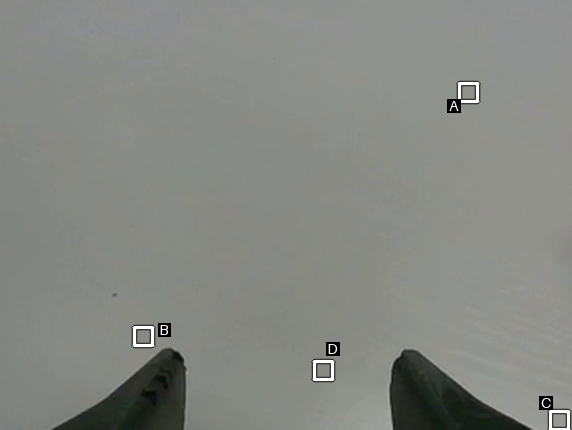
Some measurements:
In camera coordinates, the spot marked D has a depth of 0.308 metres.
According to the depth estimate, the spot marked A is 0.364 metres from the camera.
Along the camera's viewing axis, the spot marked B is 0.324 metres out.
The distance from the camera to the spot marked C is 0.288 metres.
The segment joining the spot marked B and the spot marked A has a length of 0.218 metres.
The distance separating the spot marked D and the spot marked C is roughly 0.110 metres.
